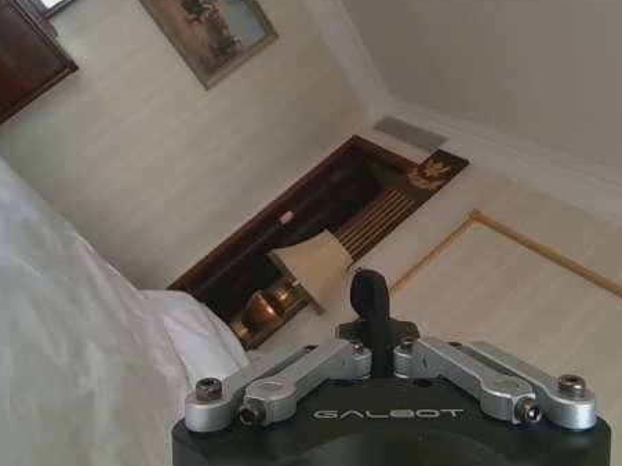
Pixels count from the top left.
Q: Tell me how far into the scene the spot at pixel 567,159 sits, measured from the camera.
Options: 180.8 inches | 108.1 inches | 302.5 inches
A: 108.1 inches
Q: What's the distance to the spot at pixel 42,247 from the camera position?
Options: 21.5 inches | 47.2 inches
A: 47.2 inches
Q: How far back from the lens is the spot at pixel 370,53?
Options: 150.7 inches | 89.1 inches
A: 150.7 inches
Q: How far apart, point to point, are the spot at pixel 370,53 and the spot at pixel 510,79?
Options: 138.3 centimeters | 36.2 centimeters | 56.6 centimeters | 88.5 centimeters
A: 138.3 centimeters
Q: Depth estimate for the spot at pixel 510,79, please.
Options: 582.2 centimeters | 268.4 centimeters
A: 268.4 centimeters
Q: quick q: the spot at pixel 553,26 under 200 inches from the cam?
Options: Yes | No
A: Yes
